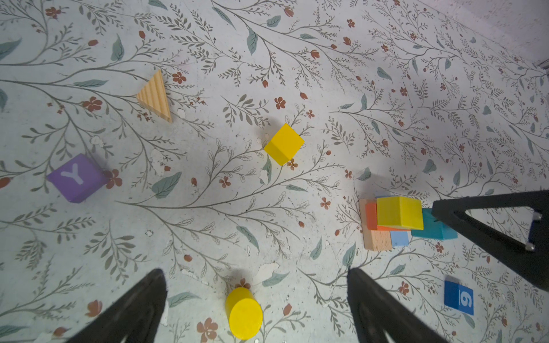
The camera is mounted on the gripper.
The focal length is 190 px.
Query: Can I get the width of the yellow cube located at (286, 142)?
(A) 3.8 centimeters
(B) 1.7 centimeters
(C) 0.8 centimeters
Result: (A) 3.8 centimeters
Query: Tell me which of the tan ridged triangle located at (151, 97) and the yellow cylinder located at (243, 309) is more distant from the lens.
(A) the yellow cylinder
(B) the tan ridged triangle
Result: (B) the tan ridged triangle
